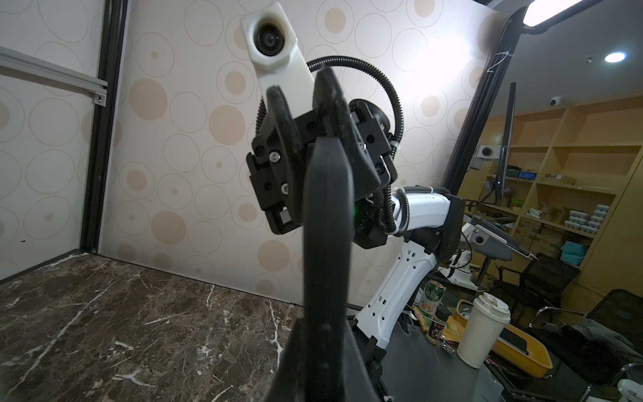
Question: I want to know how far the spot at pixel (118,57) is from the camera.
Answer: 59.7 cm

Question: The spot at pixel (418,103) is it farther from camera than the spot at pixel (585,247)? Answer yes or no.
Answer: No

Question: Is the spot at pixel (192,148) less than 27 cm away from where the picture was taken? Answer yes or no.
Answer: No

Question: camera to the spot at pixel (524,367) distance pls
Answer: 89.7 cm

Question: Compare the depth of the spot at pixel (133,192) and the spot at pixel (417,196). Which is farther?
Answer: The spot at pixel (133,192)

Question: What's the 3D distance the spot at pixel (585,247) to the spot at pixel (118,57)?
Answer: 417.2 cm

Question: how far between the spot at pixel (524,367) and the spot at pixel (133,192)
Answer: 154.0 cm

